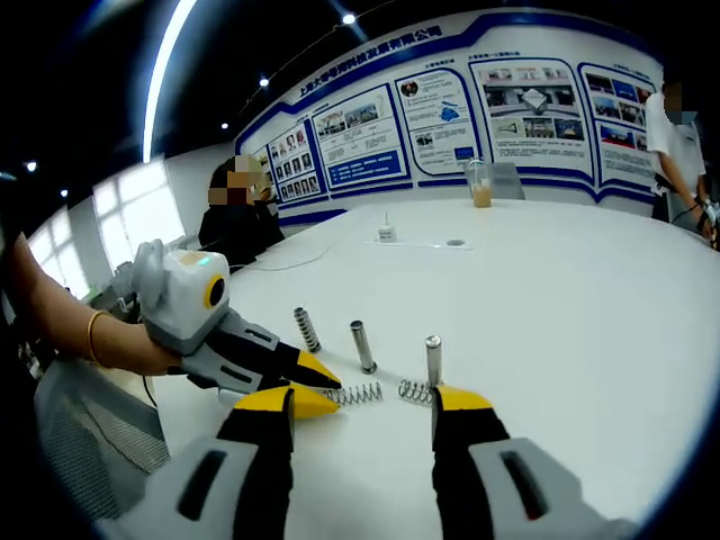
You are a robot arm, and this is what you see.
Quick check: how far is point x=281, y=249 from point x=470, y=261?
(A) 0.631m
(B) 2.634m
(C) 1.290m
Answer: (A) 0.631m
How far does the camera sit from point x=338, y=474?
(A) 0.408m
(B) 0.277m
(C) 0.128m
(D) 0.189m
Answer: (C) 0.128m
Say which is more distant from the camera: point x=281, y=249 or point x=470, y=261.
(A) point x=470, y=261
(B) point x=281, y=249
Answer: (B) point x=281, y=249
